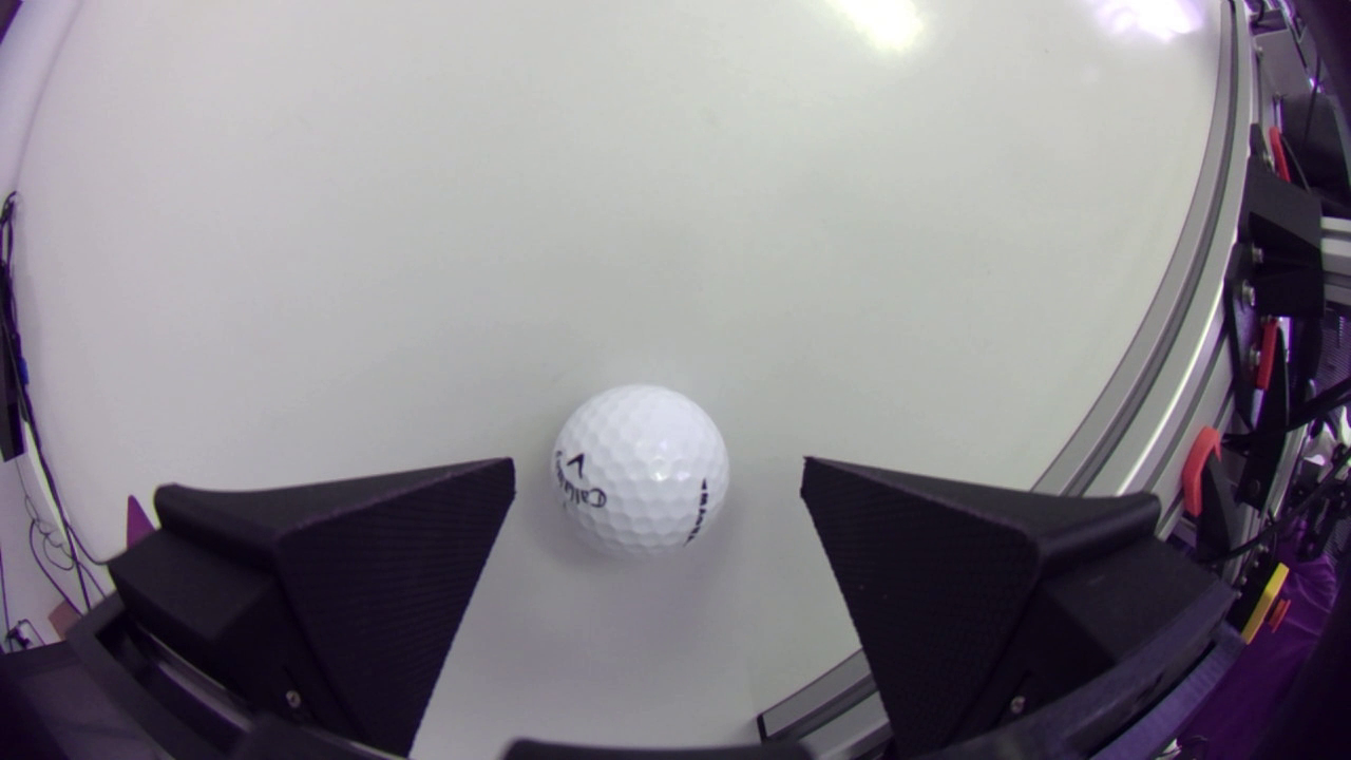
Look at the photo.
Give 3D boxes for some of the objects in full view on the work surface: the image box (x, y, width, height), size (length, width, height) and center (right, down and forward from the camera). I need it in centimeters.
- white golf ball: [551, 385, 178, 171], [3.7, 3.3, 4.2], [-0.8, 1.7, 11.6] cm

